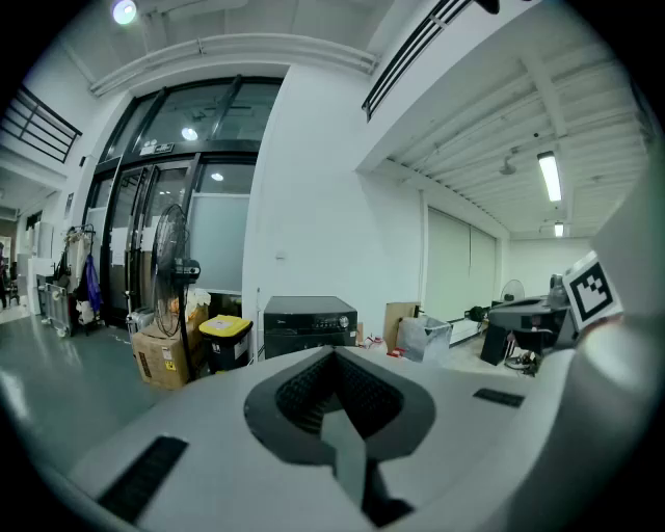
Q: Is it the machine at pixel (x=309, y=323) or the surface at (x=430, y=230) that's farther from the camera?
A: The surface at (x=430, y=230).
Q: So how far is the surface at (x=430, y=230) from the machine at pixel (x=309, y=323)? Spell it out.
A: Two hundred fifty-three centimetres.
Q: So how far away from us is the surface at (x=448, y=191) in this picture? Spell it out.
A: Two hundred eighteen centimetres.
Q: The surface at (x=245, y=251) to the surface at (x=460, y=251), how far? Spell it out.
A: Three hundred sixty-nine centimetres.
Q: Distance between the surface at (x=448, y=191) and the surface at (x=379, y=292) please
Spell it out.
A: Two hundred seventeen centimetres.
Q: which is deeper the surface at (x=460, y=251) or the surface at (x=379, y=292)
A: The surface at (x=460, y=251).
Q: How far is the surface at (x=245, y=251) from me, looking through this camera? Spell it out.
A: One hundred forty-six centimetres.
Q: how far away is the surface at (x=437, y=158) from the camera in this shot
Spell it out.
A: One hundred fifty-five centimetres.
